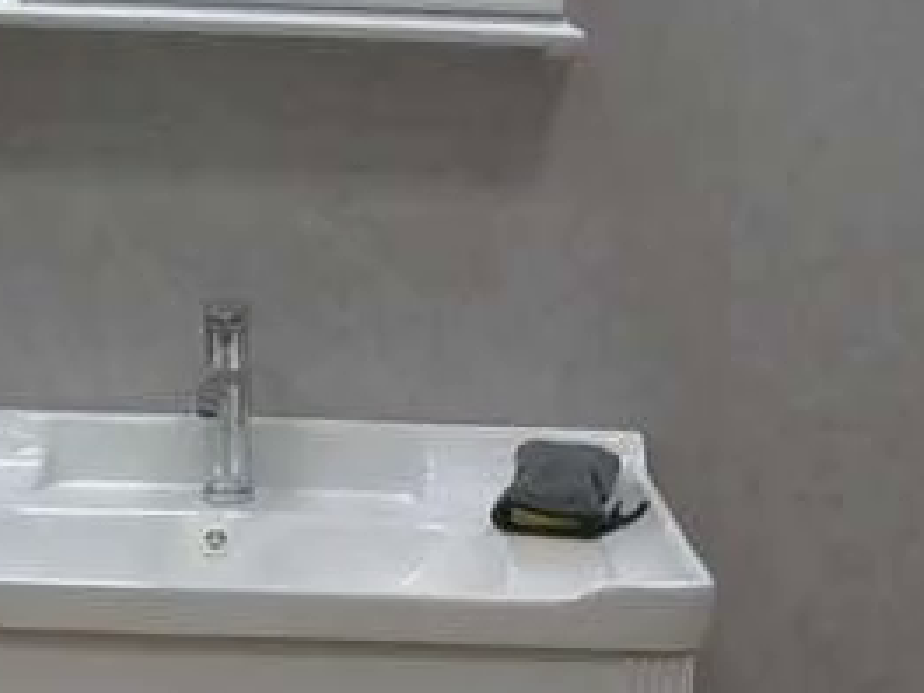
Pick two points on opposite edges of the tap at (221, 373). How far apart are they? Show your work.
Real size ≈ 19.2 cm
Endpoints: (219, 302), (225, 501)
Apparent size = √((225 − 219)² + (501 − 302)²) = 199 px
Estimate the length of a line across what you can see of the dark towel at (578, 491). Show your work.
Real size ≈ 12.2 cm
Endpoints: (511, 484), (647, 499)
Apparent size = √((647 − 511)² + (499 − 484)²) = 137 px
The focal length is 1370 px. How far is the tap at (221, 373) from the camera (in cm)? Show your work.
Distance = focal length × real size ÷ apparent size = 1370 × 19.2 ÷ 199 = 132.2 cm
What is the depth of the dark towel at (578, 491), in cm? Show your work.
Distance = focal length × real size ÷ apparent size = 1370 × 12.2 ÷ 137 = 122.0 cm
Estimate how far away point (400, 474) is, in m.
1.347
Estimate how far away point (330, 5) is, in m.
1.204
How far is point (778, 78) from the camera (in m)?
1.325
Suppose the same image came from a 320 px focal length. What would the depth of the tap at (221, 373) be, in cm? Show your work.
Distance = focal length × real size ÷ apparent size = 320 × 19.2 ÷ 199 = 30.9 cm
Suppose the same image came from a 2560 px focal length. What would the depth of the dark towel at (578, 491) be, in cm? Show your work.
Distance = focal length × real size ÷ apparent size = 2560 × 12.2 ÷ 137 = 228.0 cm
